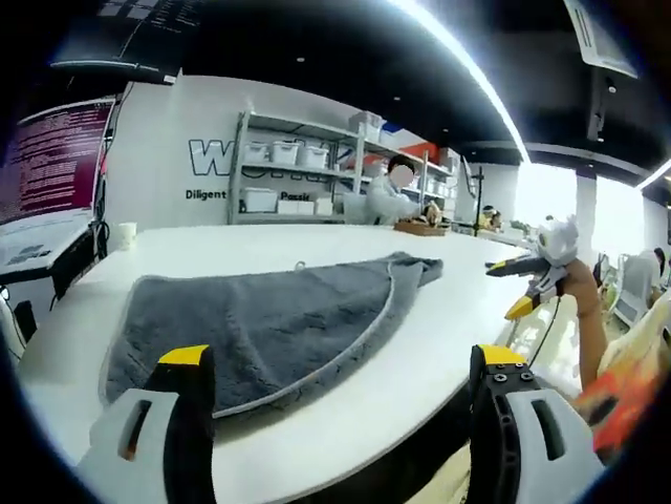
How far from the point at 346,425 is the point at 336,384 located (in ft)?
0.158

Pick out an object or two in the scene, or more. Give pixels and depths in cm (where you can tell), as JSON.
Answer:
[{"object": "seated person", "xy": [393, 194], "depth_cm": 166.9}, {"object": "white round table", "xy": [451, 315], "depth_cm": 33.5}, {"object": "grey towel", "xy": [263, 326], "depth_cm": 25.1}, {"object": "lit screen", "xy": [47, 158]}, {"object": "small cup", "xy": [126, 233]}]

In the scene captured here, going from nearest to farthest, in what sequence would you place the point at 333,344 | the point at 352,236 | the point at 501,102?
the point at 333,344 → the point at 352,236 → the point at 501,102

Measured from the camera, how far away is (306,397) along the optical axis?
15.6cm

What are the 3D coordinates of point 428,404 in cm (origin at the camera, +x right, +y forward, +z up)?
(8.1, 15.6, -13.9)

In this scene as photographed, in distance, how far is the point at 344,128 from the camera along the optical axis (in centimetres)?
311.5

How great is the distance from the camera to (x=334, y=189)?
3270mm

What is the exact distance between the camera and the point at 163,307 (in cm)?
23.1

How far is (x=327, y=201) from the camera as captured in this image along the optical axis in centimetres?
287.4

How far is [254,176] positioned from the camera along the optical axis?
2.545m

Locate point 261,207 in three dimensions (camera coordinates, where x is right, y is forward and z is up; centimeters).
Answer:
(-87.8, 236.0, 49.9)

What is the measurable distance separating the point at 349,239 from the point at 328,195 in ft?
7.341

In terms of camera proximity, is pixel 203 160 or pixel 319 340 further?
pixel 203 160

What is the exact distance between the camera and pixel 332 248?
74.2 cm

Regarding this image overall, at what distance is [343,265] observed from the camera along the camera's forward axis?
1.781 ft

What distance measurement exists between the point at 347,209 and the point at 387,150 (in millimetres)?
1841

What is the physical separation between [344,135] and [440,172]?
251.7 centimetres

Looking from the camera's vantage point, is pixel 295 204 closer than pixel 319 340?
No
